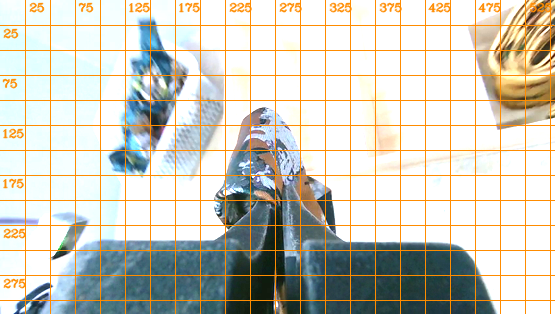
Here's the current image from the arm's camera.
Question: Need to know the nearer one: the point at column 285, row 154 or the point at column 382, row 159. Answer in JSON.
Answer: {"estimate": "point at column 285, row 154"}

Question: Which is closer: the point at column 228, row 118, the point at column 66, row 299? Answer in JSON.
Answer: {"estimate": "point at column 66, row 299"}

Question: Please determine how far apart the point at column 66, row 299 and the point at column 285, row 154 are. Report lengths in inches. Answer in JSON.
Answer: {"estimate_in": 4.7}

